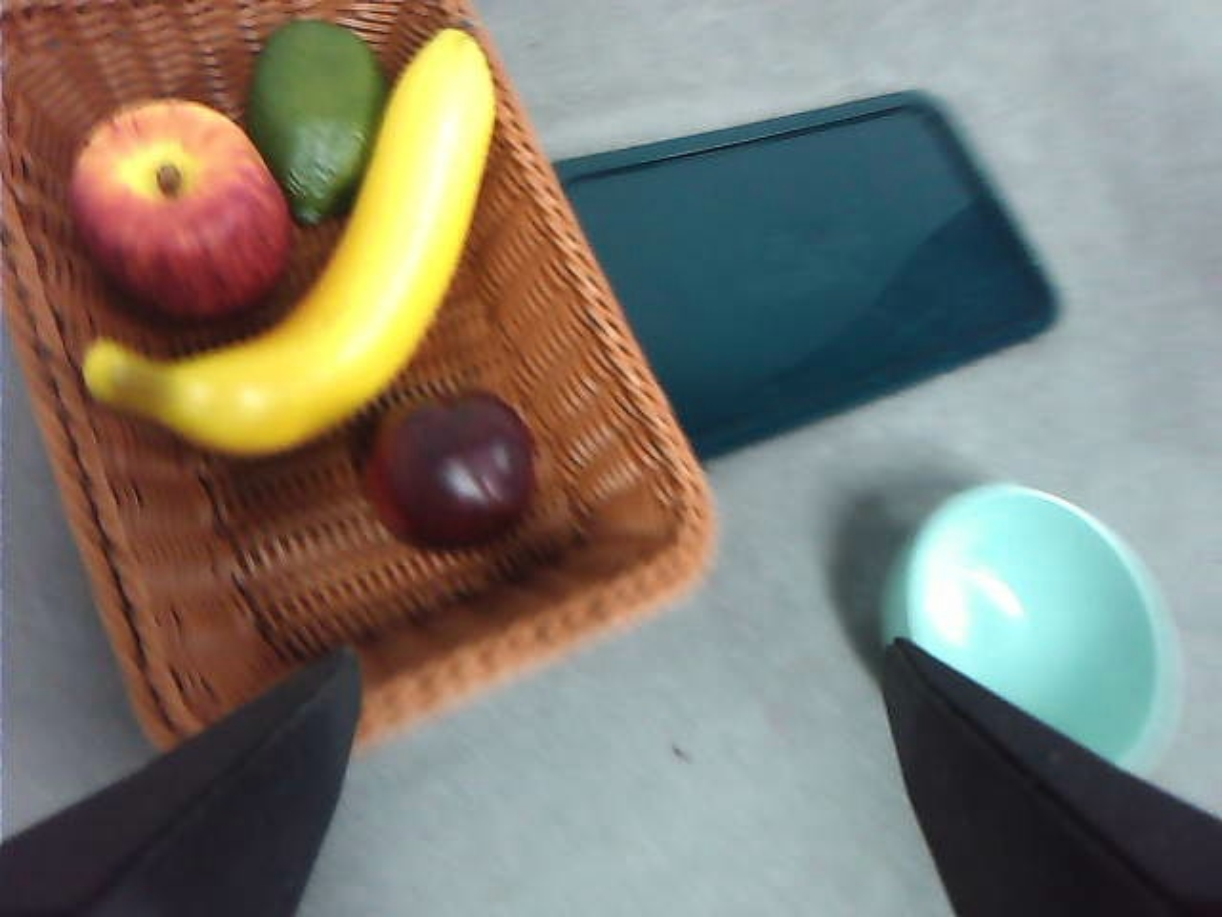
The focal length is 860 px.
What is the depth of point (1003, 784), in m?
0.090
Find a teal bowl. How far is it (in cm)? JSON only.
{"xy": [1032, 612], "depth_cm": 41.6}
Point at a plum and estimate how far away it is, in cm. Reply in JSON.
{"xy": [453, 469], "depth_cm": 28.7}
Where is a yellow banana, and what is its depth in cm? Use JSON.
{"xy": [346, 308], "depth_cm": 31.8}
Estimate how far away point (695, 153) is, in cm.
45.3
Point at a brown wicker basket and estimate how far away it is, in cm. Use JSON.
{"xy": [575, 344], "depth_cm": 34.7}
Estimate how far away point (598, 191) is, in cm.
42.9
